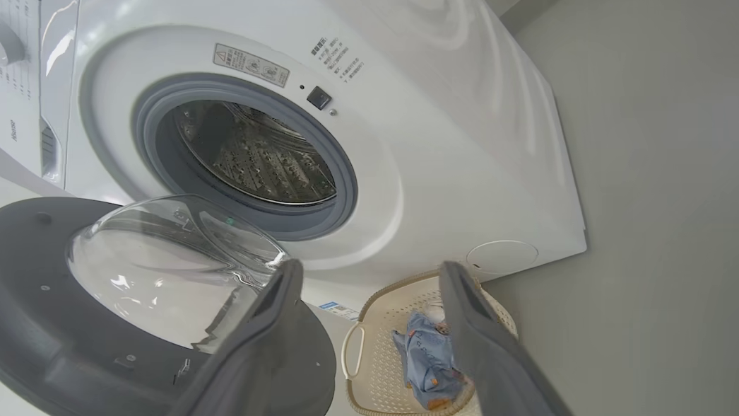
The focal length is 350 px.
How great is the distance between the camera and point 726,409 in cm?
34.2

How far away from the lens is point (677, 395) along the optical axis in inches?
15.00

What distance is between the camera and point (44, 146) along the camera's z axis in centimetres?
54.3

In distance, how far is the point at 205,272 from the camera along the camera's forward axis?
0.400 m

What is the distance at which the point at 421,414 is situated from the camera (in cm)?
45.9

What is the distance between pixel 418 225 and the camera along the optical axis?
0.536 m

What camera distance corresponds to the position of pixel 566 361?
49.5 cm

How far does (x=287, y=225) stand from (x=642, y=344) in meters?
0.582

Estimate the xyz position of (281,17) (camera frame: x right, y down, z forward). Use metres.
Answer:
(-0.081, -0.173, 0.331)

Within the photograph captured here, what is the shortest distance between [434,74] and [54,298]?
1.416 ft

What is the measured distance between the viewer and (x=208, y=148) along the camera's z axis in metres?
0.679

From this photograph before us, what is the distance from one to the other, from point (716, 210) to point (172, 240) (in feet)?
2.303

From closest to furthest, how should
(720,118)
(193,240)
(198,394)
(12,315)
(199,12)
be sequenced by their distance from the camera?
(198,394)
(12,315)
(199,12)
(193,240)
(720,118)

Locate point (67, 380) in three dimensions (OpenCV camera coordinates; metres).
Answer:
(-0.232, 0.131, 0.242)

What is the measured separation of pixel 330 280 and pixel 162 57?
0.487 meters

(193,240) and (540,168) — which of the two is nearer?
(193,240)

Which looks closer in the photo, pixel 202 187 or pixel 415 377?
pixel 415 377

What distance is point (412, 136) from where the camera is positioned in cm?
41.0

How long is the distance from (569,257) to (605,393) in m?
0.217

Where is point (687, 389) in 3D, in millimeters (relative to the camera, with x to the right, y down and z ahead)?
(369, 209, 377)

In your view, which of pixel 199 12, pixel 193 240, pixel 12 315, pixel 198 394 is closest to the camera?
pixel 198 394

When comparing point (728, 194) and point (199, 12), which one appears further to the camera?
point (728, 194)

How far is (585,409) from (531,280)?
219 millimetres
